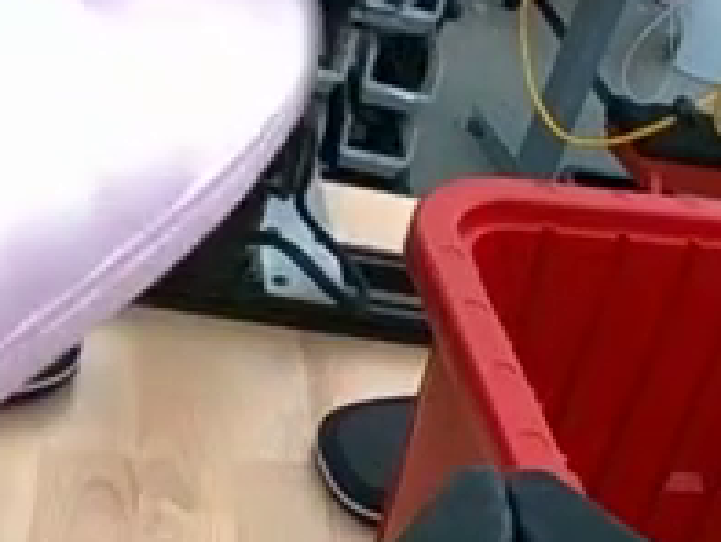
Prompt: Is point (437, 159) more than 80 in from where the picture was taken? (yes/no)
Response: yes

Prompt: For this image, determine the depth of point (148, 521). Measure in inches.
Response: 21.5 in

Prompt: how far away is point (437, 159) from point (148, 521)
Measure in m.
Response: 2.394 m

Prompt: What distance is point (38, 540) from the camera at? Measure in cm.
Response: 51.9 cm

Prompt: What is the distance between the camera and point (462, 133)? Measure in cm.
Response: 307.8 cm

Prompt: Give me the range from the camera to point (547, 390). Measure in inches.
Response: 20.2 in

